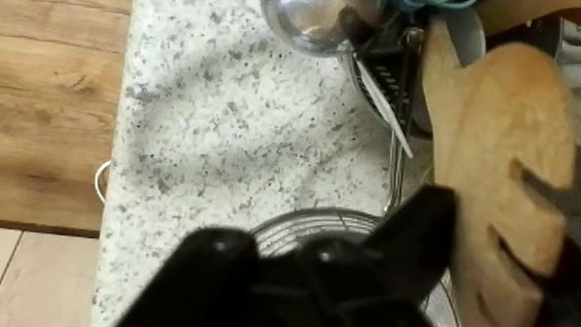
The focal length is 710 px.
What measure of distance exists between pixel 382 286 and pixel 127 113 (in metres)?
0.47

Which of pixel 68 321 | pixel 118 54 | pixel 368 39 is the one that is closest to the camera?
pixel 368 39

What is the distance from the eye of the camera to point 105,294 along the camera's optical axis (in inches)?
24.39

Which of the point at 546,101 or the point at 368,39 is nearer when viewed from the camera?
the point at 546,101

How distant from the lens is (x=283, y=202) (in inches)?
23.71

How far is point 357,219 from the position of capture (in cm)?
61.3

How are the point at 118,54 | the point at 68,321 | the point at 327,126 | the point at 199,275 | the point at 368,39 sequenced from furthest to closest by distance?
1. the point at 118,54
2. the point at 68,321
3. the point at 327,126
4. the point at 368,39
5. the point at 199,275

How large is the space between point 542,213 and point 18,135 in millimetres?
1470

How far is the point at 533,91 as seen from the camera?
133 mm

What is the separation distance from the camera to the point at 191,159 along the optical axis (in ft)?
1.89

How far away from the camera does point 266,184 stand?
0.59 m

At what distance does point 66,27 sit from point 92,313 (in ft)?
2.91

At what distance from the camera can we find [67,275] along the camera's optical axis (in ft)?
4.39

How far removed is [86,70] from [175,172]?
92.1 cm

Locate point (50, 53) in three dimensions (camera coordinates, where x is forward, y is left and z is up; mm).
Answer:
(1403, 469, 217)

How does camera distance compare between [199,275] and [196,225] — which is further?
[196,225]

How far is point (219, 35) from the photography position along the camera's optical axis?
1.756ft

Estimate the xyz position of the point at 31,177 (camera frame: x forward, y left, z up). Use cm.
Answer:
(150.8, 54.0, -2.9)

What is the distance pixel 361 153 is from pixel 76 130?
1.01 metres

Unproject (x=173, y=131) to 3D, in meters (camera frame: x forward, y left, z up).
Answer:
(0.564, 0.092, 0.026)

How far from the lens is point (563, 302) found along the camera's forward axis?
0.12 meters

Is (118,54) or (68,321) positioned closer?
(68,321)
